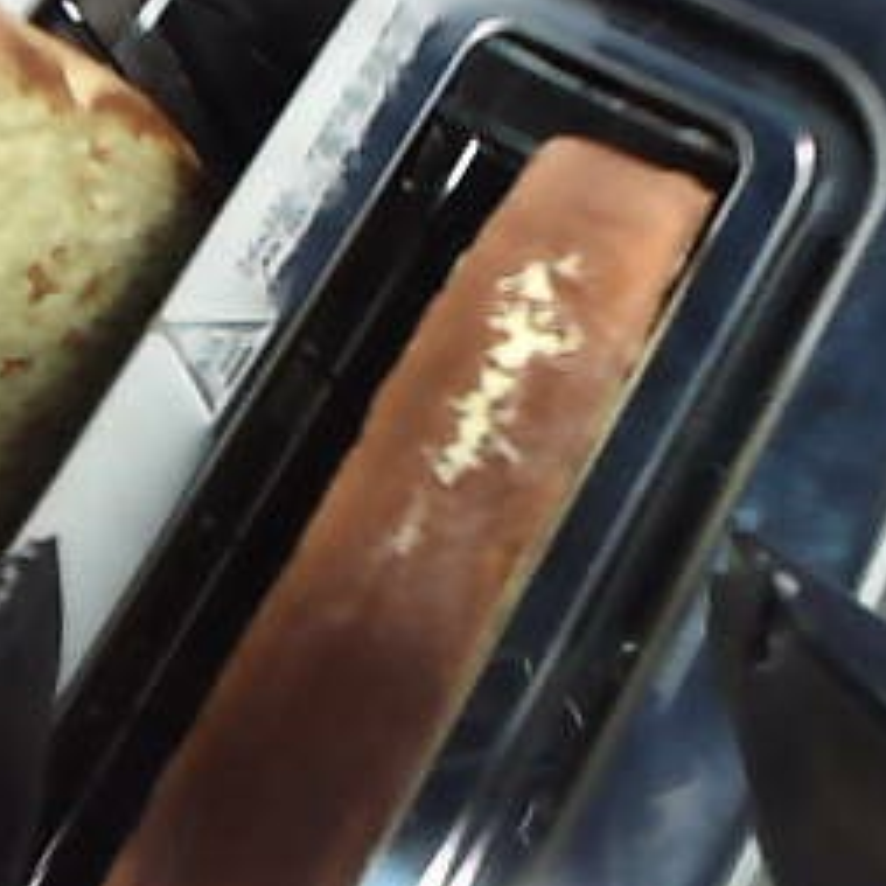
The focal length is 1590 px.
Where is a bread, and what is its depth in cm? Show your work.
Location: (344, 684)
Endpoints: (281, 571), (474, 677)
Size in pixels = √((474 − 281)² + (677 − 571)²) = 220 px
Actual size ≈ 2.1 cm
Depth = focal length × actual size ÷ size in pixels = 1590 × 2.1 ÷ 220 = 15.2 cm
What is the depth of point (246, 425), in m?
0.190
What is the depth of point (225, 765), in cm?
14.8
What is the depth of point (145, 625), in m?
0.186
